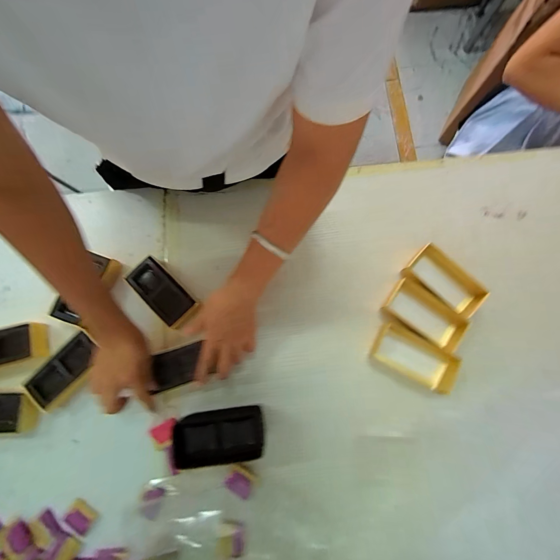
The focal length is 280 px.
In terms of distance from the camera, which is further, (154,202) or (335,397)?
(154,202)

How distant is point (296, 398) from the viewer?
0.43 m

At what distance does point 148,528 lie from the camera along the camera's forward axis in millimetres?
383

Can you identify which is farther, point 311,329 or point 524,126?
point 524,126

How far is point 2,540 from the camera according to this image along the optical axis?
389 millimetres

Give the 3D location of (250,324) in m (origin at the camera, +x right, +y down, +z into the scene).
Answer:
(-0.041, 0.062, 0.397)

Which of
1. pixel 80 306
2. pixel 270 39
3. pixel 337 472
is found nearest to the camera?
pixel 270 39

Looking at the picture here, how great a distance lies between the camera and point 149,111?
0.23 m

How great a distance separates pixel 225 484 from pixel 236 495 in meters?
0.02

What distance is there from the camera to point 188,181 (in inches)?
15.33

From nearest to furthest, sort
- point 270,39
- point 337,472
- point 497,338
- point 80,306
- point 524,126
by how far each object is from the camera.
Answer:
point 270,39
point 80,306
point 337,472
point 497,338
point 524,126

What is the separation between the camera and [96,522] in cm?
39.8

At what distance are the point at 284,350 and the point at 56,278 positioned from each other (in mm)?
312

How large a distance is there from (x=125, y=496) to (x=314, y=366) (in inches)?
12.64

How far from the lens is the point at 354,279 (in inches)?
18.45

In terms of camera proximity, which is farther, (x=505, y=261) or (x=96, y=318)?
(x=505, y=261)

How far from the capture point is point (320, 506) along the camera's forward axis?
1.271 feet

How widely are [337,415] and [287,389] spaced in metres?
0.08

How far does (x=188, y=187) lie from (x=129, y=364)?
0.26 m

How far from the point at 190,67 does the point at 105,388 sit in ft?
1.25

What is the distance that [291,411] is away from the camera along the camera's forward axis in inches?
16.66

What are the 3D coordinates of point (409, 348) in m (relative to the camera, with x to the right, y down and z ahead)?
(0.197, 0.103, 0.429)

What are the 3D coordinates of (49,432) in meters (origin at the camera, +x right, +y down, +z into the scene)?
(-0.343, 0.226, 0.420)
